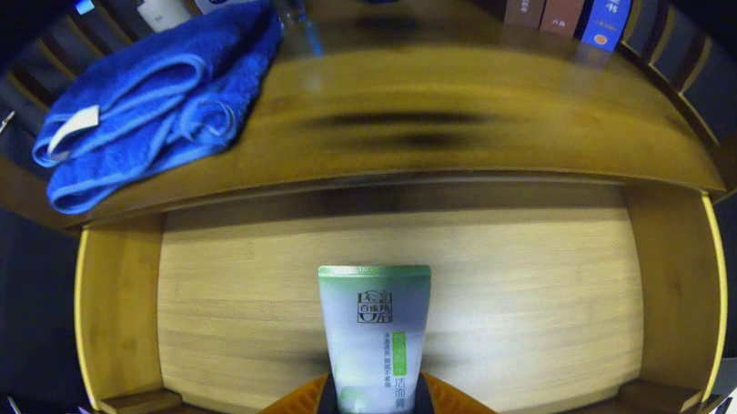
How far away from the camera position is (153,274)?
24.3cm

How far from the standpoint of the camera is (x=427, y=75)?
16.1cm

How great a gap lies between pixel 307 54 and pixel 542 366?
1.063ft

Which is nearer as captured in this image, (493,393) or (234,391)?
(493,393)

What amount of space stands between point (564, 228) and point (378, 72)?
19.6 centimetres

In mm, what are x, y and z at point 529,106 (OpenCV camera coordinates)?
(87, -70, 142)

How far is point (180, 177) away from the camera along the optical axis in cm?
15.2

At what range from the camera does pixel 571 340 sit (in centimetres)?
17.3

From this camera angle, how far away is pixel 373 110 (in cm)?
15.1

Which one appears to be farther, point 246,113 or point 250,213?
point 250,213

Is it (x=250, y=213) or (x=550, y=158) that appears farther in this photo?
(x=250, y=213)

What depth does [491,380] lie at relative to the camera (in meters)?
0.17

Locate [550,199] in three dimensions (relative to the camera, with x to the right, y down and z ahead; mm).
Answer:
(153, -14, 221)

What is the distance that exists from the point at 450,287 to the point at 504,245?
56 mm

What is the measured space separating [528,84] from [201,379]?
1.230ft

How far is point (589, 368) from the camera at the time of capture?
0.16m

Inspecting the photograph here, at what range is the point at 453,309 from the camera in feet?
0.65

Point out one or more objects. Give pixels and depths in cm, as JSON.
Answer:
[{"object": "folded blue towel", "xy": [152, 107], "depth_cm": 12.7}, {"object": "glossy wooden countertop", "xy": [445, 121], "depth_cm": 14.2}, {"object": "open light-wood drawer", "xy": [517, 308], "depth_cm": 19.1}]
